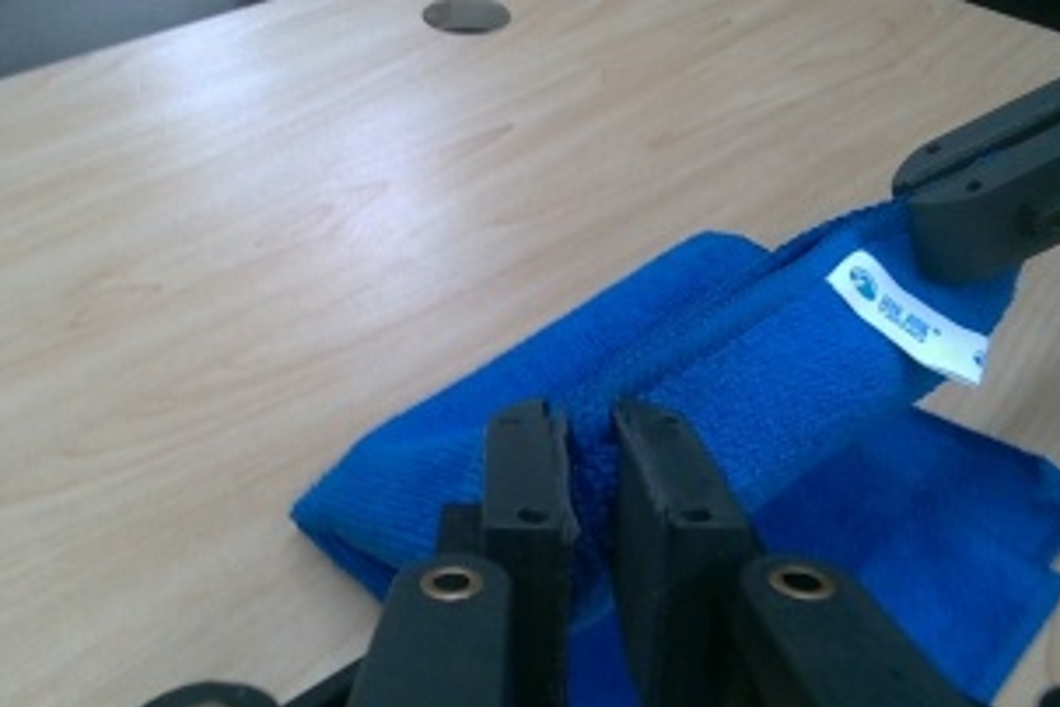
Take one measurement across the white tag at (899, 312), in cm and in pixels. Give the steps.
Actual size ≈ 3.5 cm
Opposite edges: (838, 268), (980, 370)
Apparent size = √((980 - 838)² + (370 - 268)²) = 175 px
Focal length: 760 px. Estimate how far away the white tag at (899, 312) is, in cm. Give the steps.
Depth = focal length × actual size / apparent size = 760 × 3.5 / 175 = 15.2 cm
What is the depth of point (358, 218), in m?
0.296
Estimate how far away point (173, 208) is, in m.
0.296
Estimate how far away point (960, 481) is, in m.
0.211
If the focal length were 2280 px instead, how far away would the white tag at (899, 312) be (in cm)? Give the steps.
Depth = focal length × actual size / apparent size = 2280 × 3.5 / 175 = 45.6 cm
